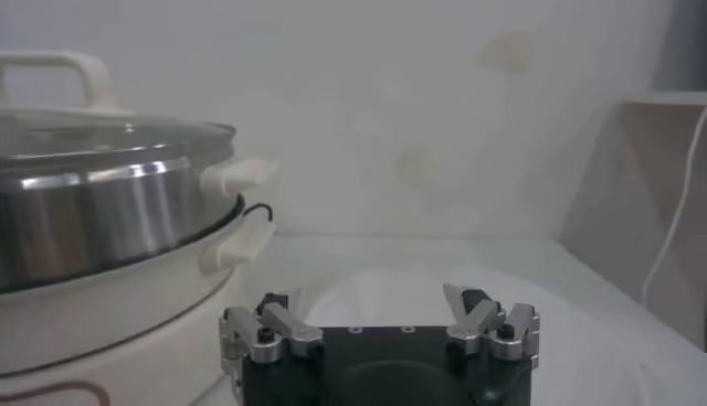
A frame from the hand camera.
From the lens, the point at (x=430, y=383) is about 0.129 m away.
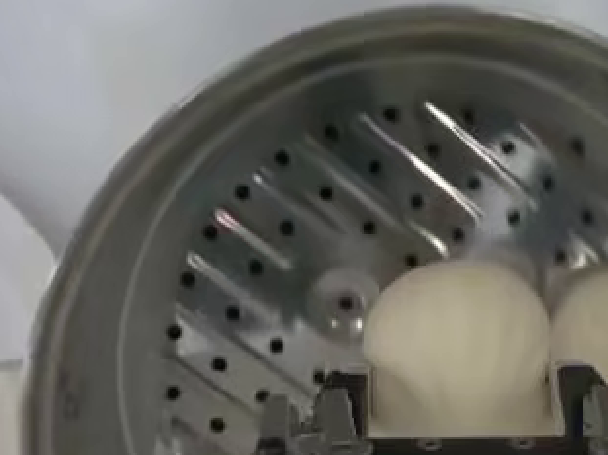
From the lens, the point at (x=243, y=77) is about 0.227 m away.
